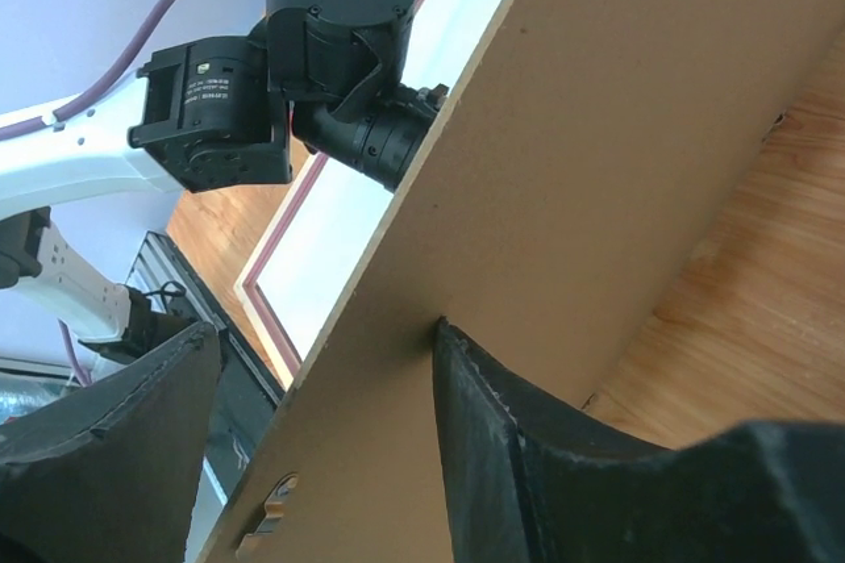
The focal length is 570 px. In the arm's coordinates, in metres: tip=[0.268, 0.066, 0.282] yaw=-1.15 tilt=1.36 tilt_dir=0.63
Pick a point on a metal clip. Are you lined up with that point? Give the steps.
Metal clip: at (274, 503)
Where the gripper would land if it went straight down: (664, 425)
Offset right in the image ≈ -0.017 m
Offset up in the image ≈ -0.041 m
Image right, in the arm's axes = (cos(yaw), sin(yaw)) = (cos(-1.15), sin(-1.15)) = (0.408, -0.913)
Image up, in the arm's axes = (-sin(yaw), cos(yaw)) = (0.913, 0.408)
Move = offset right × image right + offset up × image up = -0.017 × (0.408, -0.913) + (-0.041) × (0.913, 0.408) = (-0.044, -0.001) m
Target = tip + move = (0.268, 0.066) + (-0.044, -0.001) = (0.224, 0.065) m
Distance to move = √((-0.044)² + (-0.001)²) = 0.044 m
Lined up (within 0.02 m)? 0.044 ≥ 0.02, so no
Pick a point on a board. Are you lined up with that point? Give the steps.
Board: at (503, 255)
Where the gripper would land if it went straight down: (664, 425)
Offset right in the image ≈ 0.036 m (measured in the arm's xy plane; from this camera angle, the point appears left of the landing spot)
Offset up in the image ≈ 0.024 m
Image right, in the arm's axes = (cos(yaw), sin(yaw)) = (cos(-1.15), sin(-1.15)) = (0.408, -0.913)
Image up, in the arm's axes = (-sin(yaw), cos(yaw)) = (0.913, 0.408)
Move = offset right × image right + offset up × image up = 0.036 × (0.408, -0.913) + 0.024 × (0.913, 0.408) = (0.037, -0.023) m
Target = tip + move = (0.268, 0.066) + (0.037, -0.023) = (0.305, 0.043) m
Distance to move = √(0.037² + (-0.023)²) = 0.044 m
Lined up (within 0.02 m)? 0.044 ≥ 0.02, so no
